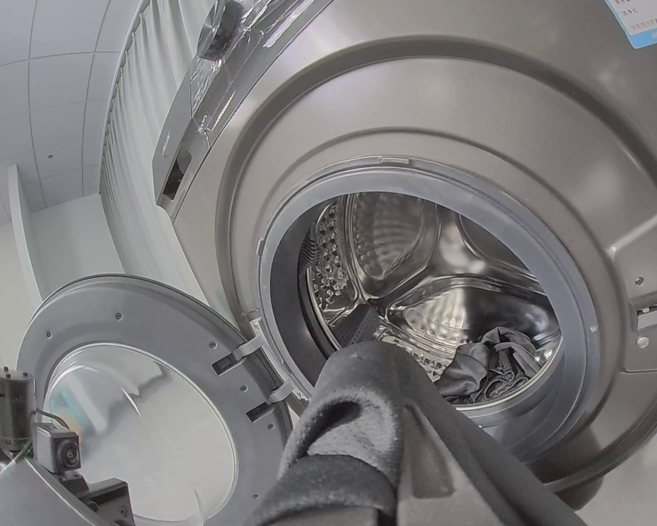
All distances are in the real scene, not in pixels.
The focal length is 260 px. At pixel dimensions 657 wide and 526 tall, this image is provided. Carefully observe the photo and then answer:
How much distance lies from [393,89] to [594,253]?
148 mm

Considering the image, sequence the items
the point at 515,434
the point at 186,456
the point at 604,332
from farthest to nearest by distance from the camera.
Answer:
the point at 186,456 > the point at 515,434 > the point at 604,332

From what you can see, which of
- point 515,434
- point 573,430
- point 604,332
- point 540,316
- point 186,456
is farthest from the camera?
point 540,316

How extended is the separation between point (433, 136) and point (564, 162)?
7.3 cm

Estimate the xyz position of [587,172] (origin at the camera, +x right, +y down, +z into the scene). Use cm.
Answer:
(12.4, -4.6, 8.4)

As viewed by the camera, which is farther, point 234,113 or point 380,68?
point 234,113

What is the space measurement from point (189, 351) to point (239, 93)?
28.6 centimetres

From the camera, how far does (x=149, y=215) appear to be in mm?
1868

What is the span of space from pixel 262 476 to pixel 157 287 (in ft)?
0.95

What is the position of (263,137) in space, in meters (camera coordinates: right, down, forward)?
(-0.058, -0.106, 0.212)

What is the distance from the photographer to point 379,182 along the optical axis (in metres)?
0.15

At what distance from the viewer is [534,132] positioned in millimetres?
95

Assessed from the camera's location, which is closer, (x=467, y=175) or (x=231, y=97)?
(x=467, y=175)

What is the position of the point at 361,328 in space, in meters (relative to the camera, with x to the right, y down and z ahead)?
(0.063, 0.130, 0.506)

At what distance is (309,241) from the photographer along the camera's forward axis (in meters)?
0.29

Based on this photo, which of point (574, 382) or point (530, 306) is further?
point (530, 306)

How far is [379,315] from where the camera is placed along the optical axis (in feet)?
1.91

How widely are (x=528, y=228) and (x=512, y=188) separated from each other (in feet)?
0.08

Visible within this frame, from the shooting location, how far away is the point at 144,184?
1.76 meters

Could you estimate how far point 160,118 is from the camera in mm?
1347

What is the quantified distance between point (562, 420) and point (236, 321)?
379mm

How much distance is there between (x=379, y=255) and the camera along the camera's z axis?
537 mm

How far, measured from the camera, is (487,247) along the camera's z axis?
37.5cm
